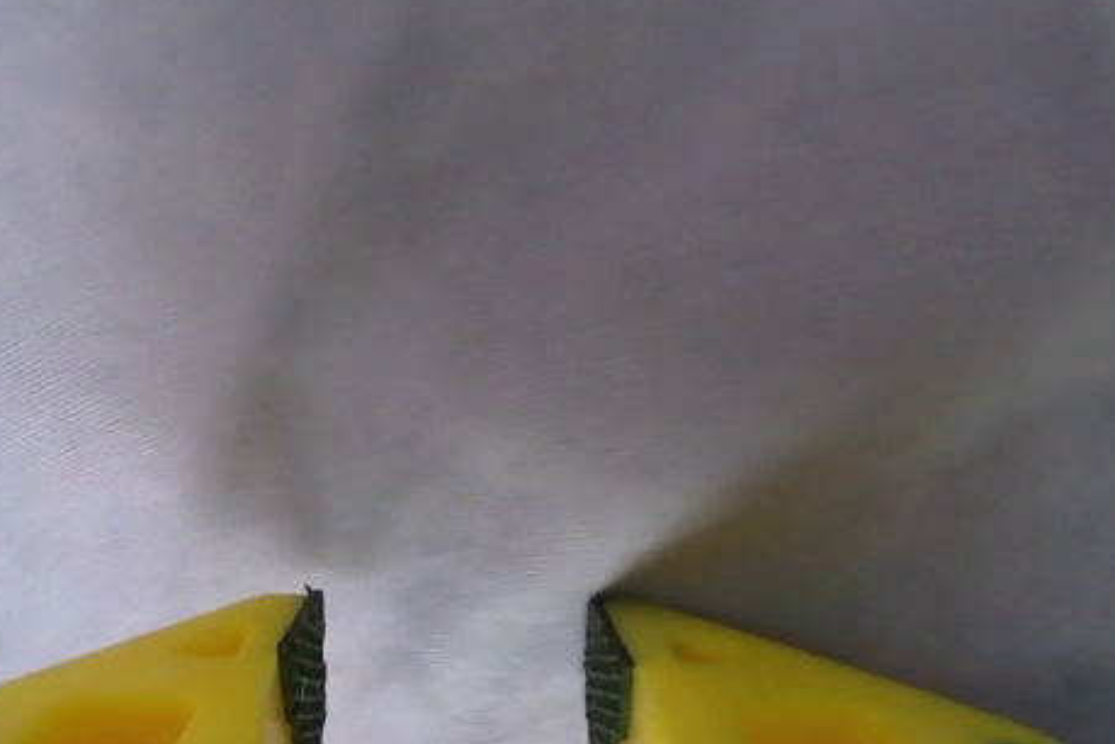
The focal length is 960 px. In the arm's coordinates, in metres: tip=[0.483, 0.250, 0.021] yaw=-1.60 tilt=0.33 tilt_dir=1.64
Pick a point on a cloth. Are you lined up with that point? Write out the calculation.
Cloth: pixel (457, 176)
Where the gripper would land: (467, 619)
Gap right in the picture ≈ -0.001 m
Gap up in the picture ≈ 0.048 m
Picture right, in the arm's axes = (cos(yaw), sin(yaw)) = (cos(-1.60), sin(-1.60)) = (-0.029, -1.000)
Picture up, in the arm's axes = (-sin(yaw), cos(yaw)) = (1.000, -0.029)
Move = gap right * picture right + gap up * picture up = -0.001 * (-0.029, -1.000) + 0.048 * (1.000, -0.029) = (0.048, 0.000) m
Goal = tip + move = (0.483, 0.250) + (0.048, 0.000) = (0.531, 0.250) m
Distance to move = sqrt(0.048^2 + 0.000^2) = 0.048 m
Lined up (within 0.02 m)? 0.048 >= 0.02, so no
